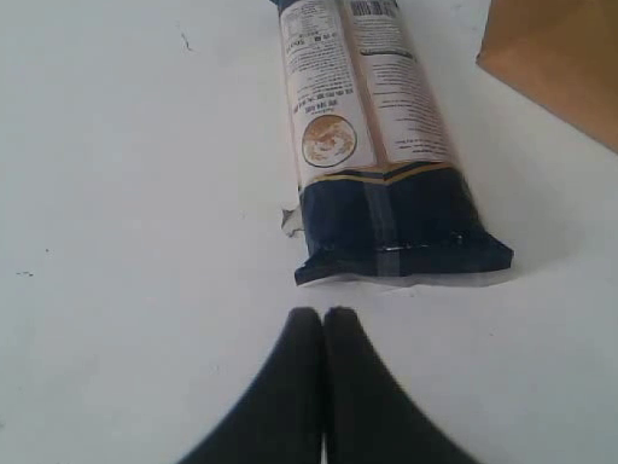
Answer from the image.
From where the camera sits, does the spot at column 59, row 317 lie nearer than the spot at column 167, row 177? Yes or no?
yes
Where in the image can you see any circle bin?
circle bin not found
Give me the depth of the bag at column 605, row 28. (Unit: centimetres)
31.5
